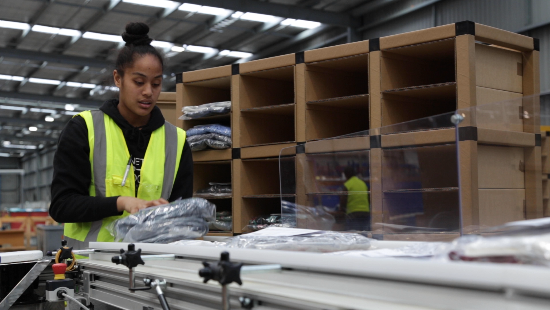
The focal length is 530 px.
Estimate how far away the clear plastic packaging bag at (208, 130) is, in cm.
327.3
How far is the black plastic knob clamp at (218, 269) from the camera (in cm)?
79.4
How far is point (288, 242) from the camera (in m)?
1.122
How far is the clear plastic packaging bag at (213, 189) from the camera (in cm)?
337.9
